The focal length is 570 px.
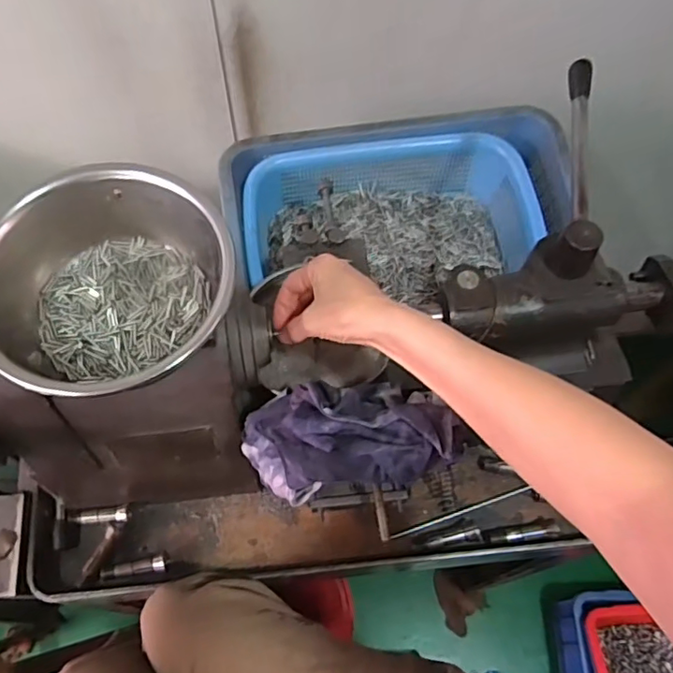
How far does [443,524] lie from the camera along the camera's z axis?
64.9 centimetres

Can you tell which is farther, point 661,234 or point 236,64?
point 661,234

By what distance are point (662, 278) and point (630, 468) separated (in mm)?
270

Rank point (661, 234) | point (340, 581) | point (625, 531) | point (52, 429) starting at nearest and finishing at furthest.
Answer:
point (625, 531)
point (52, 429)
point (340, 581)
point (661, 234)

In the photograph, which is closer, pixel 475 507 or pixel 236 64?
pixel 475 507

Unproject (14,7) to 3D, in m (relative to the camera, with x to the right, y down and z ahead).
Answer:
(-0.384, -0.376, 0.722)

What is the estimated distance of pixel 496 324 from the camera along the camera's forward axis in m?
0.49

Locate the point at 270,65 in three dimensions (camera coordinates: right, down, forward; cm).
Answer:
(-9.0, -33.3, 78.9)

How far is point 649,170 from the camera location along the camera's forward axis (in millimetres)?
1054

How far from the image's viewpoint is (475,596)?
1180 millimetres

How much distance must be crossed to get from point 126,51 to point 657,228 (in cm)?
97.2

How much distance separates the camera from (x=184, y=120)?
0.88 meters

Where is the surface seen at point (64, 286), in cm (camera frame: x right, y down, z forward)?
(-21.6, -3.5, 44.6)

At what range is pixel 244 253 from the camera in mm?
675

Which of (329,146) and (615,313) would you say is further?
(329,146)

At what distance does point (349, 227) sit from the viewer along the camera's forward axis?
2.487 ft

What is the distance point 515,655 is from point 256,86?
1170mm

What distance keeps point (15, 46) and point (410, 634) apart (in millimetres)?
1221

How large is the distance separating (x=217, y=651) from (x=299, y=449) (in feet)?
0.61

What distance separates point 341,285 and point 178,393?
16.0 cm

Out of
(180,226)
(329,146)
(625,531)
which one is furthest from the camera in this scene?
(329,146)

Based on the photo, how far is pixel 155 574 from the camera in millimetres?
588

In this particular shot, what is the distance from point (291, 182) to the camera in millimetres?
777
